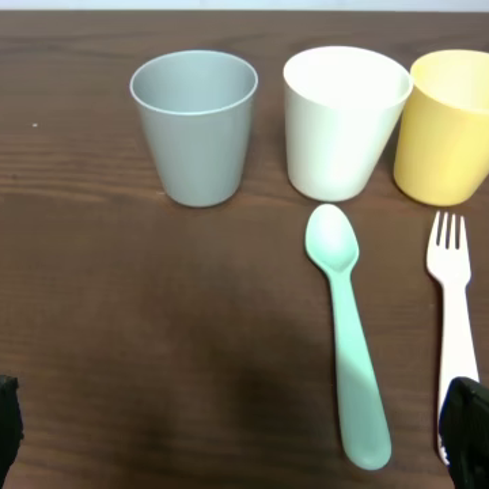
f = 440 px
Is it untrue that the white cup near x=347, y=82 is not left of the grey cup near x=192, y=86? no
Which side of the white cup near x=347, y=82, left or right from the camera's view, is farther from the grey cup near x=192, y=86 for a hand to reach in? right
